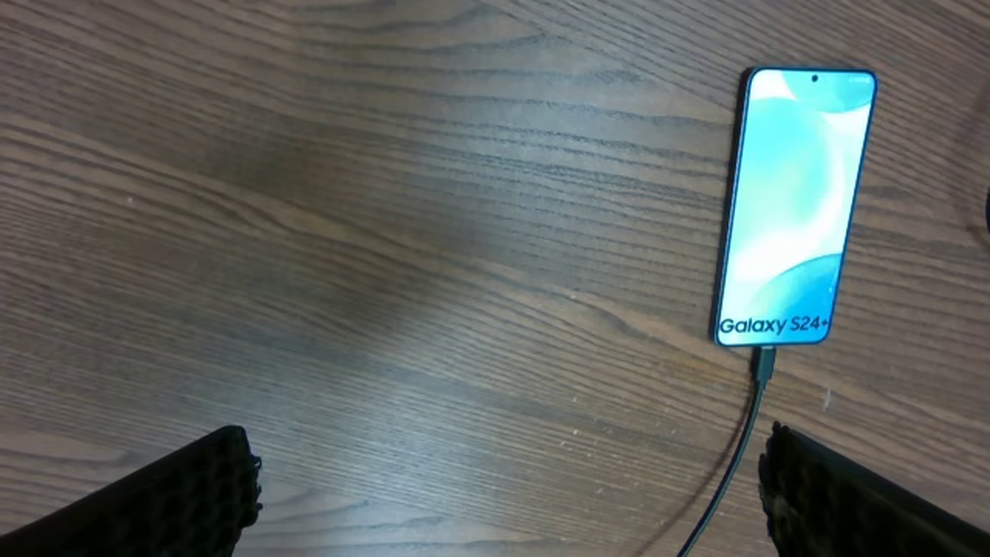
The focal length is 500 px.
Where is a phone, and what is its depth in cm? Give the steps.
Pixel: (806, 113)
Endpoints: (771, 344), (813, 69)
Size in pixels = sqrt((813 - 771)**2 + (344 - 69)**2) = 278 px
Real size ~ 15.6 cm
Distance = focal length * real size / size in pixels = 500 * 15.6 / 278 = 28.1 cm
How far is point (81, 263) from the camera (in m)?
0.250
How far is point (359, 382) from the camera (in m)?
0.285
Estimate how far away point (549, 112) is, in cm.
26.1
